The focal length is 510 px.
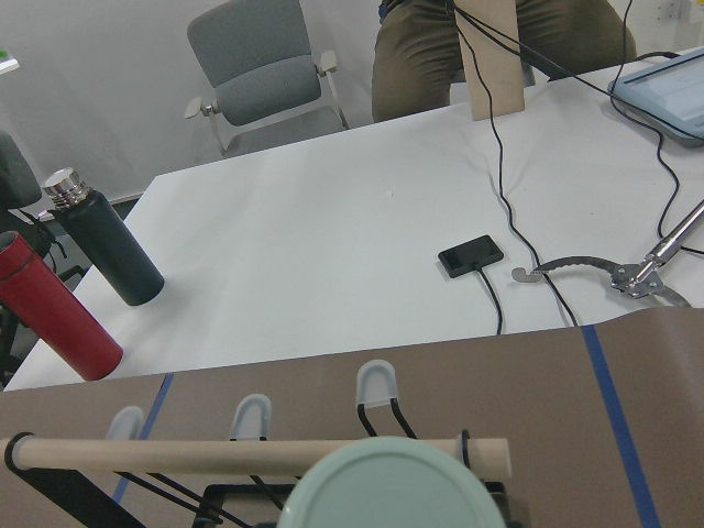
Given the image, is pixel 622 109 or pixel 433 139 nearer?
pixel 622 109

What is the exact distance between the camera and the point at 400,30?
3.760 ft

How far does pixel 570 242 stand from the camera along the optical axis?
65.1 cm

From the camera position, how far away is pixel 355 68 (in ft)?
7.174

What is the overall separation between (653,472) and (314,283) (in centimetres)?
49.3

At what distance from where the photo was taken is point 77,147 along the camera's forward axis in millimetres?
2566

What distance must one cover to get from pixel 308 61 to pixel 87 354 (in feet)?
5.267

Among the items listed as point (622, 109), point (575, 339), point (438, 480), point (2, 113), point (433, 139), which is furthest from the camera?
point (2, 113)

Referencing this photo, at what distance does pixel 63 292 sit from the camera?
0.651 meters

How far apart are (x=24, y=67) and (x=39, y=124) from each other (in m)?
0.286

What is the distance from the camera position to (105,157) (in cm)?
258.6

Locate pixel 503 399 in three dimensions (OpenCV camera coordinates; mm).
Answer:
(118, 104, 397)

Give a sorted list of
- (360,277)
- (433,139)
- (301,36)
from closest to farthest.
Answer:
(360,277) → (433,139) → (301,36)

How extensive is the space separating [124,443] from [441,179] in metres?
0.687

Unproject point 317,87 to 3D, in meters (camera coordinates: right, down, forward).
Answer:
(-0.138, -0.710, 2.030)

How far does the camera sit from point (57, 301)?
2.101ft

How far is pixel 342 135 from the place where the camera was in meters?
1.074

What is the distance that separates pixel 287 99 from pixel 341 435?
182.3 cm

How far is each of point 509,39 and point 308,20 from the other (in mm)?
1428

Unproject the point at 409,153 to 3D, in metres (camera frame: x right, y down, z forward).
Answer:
(0.106, -0.207, 0.937)

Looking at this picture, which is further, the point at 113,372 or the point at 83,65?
the point at 83,65

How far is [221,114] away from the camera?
87.93 inches

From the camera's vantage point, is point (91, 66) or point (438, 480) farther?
point (91, 66)
